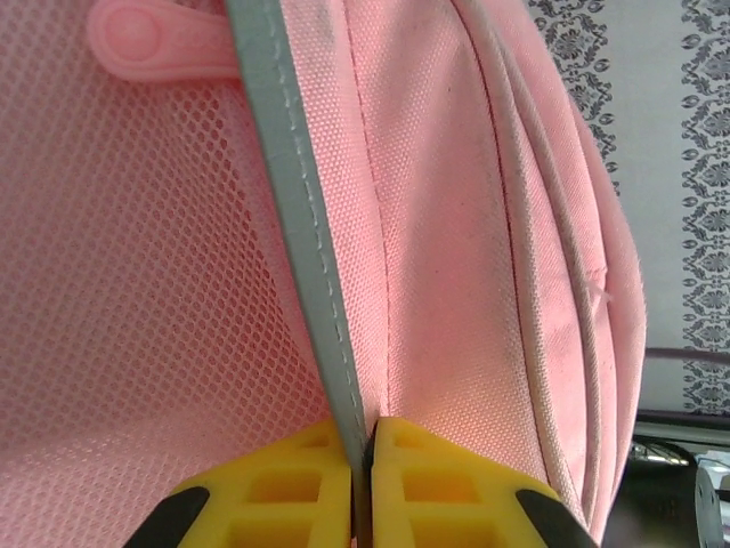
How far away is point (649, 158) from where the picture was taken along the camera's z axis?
1.697 ft

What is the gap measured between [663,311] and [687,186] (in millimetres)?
191

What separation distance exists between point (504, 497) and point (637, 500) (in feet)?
0.847

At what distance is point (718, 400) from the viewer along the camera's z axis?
672 mm

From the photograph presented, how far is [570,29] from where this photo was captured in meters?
0.475

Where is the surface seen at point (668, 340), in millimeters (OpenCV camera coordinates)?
(453, 92, 646)

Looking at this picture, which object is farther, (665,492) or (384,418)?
(665,492)

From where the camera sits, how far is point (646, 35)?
453mm

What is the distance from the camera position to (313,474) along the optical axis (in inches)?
2.75

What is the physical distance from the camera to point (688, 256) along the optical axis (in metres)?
0.564

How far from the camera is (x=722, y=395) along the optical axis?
0.664 meters

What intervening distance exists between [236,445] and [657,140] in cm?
57.6

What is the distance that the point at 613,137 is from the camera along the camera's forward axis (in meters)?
0.519

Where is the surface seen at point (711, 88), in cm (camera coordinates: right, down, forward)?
(36.4, -19.4, 45.6)

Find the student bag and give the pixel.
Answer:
[456,228]

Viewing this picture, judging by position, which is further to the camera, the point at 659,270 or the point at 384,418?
the point at 659,270

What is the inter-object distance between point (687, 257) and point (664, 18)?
11.30 inches

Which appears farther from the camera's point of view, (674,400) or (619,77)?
(674,400)
